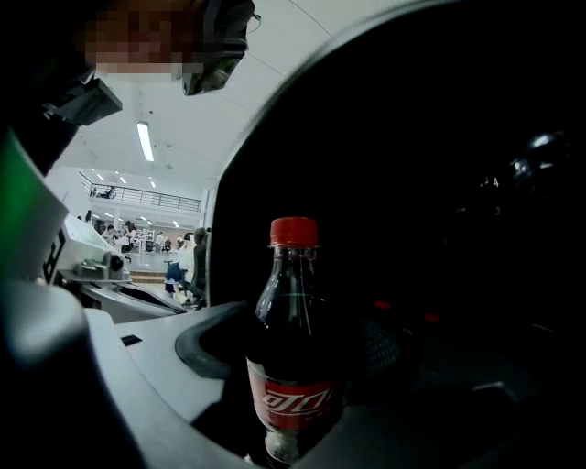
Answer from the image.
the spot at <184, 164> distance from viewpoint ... 270 centimeters.
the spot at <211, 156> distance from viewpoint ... 258 centimeters.
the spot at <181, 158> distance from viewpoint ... 245 centimeters.
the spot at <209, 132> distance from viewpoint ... 193 centimeters.
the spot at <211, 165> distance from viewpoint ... 291 centimeters.
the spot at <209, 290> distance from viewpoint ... 19 centimeters.
